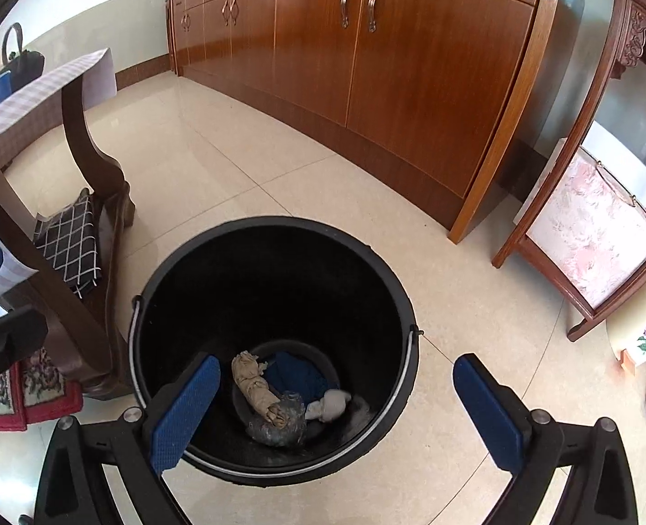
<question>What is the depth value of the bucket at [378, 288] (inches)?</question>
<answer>~9.9 inches</answer>
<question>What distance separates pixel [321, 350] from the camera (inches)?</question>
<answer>~16.5 inches</answer>
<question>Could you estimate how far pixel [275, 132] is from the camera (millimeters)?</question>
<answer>~900 millimeters</answer>
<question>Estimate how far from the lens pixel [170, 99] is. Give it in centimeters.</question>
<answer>~123.2 centimeters</answer>
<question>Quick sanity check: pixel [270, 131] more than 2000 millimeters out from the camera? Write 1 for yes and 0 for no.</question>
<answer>0</answer>
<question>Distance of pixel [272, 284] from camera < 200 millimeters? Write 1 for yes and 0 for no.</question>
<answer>0</answer>
